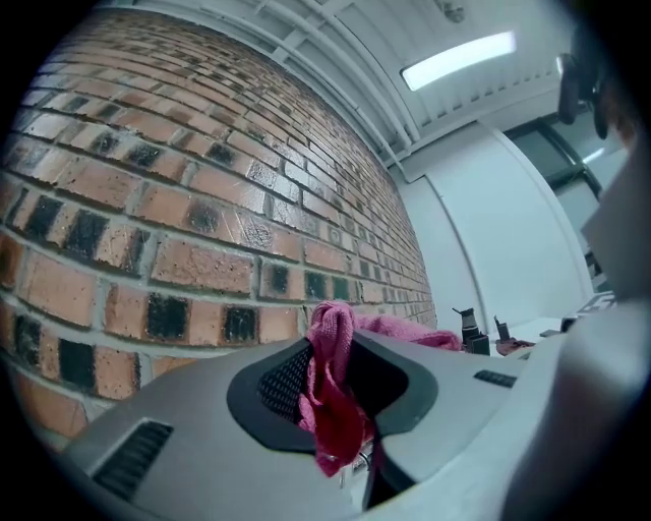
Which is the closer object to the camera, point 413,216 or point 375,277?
point 375,277

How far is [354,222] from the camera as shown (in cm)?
45.2

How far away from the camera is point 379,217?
0.67 m

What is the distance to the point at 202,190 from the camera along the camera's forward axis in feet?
0.53

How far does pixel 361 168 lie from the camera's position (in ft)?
2.47

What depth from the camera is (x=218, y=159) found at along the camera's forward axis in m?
0.19

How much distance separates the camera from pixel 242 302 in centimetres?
16.6

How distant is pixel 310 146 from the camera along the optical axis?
16.37 inches

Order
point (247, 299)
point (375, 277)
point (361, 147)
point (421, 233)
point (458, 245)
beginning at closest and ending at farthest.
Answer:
point (247, 299) → point (375, 277) → point (361, 147) → point (458, 245) → point (421, 233)

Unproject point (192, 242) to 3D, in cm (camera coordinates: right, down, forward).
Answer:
(-15.2, -1.7, 14.1)

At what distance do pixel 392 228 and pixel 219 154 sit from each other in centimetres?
78.8

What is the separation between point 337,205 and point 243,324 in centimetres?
35.7

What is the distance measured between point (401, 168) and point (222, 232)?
2.08m

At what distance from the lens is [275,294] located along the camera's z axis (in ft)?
0.66

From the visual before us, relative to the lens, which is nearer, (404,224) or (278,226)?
(278,226)

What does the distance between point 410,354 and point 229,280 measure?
186mm

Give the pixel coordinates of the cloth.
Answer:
(332, 397)

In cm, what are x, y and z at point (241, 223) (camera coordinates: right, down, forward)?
(-11.8, -4.8, 19.4)
